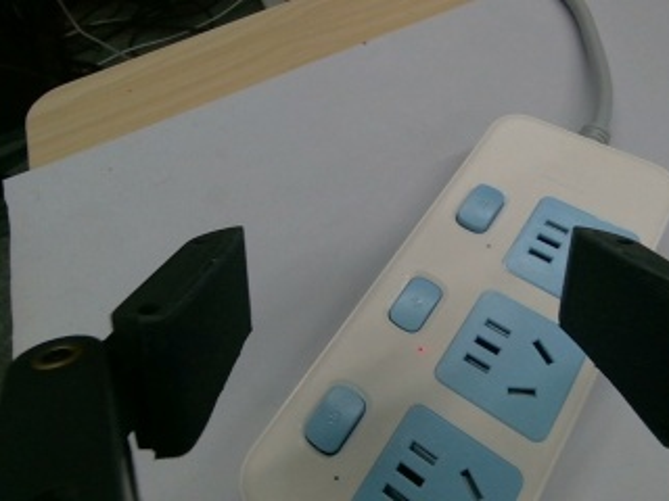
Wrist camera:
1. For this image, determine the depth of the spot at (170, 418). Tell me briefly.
Close to 7 cm.
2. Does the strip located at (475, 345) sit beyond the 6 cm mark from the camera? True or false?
True
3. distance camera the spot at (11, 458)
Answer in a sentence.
I'd estimate 5 cm.
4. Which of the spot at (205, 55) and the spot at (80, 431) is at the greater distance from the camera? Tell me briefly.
Probably the spot at (205, 55).
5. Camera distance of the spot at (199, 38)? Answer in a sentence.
I'd estimate 31 cm.
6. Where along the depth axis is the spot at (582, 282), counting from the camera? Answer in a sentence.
It's about 9 cm away.
